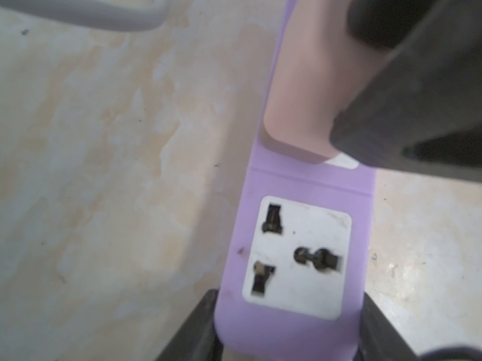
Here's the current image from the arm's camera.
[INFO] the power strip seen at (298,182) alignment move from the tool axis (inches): 0 to the right; 2 up
